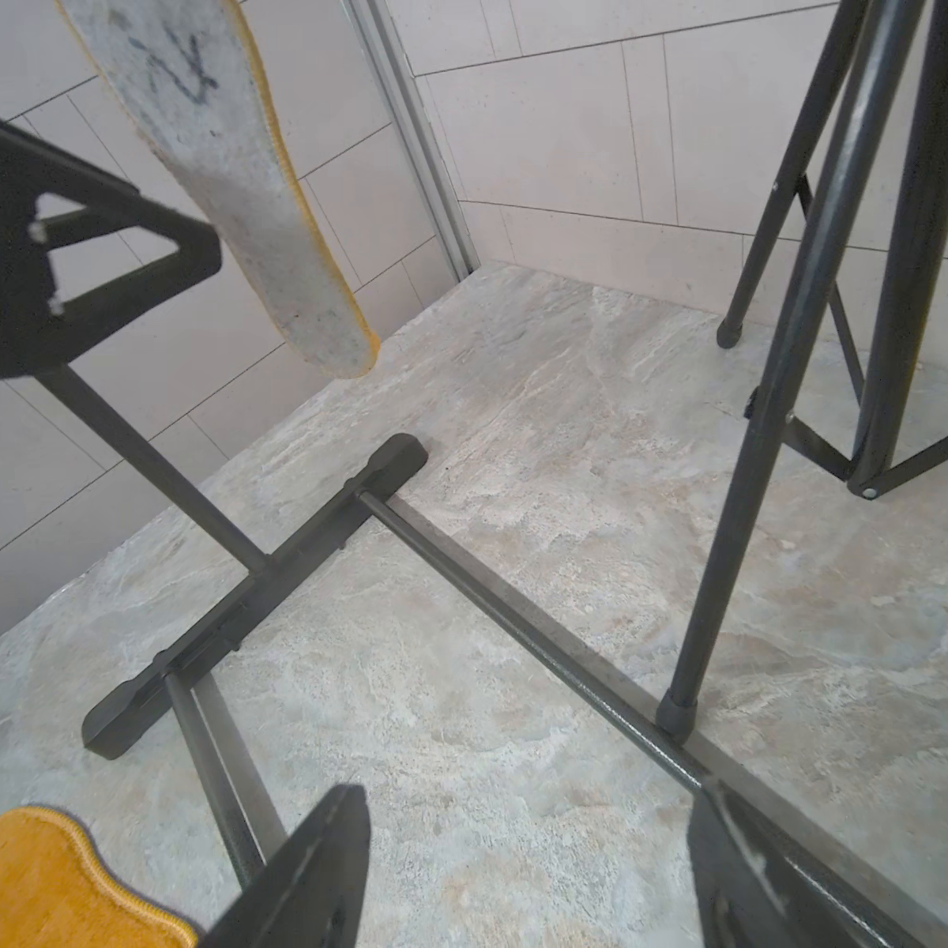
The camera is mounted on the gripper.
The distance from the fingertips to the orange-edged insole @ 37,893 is 428 millimeters.
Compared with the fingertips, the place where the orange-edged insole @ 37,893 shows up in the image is lower.
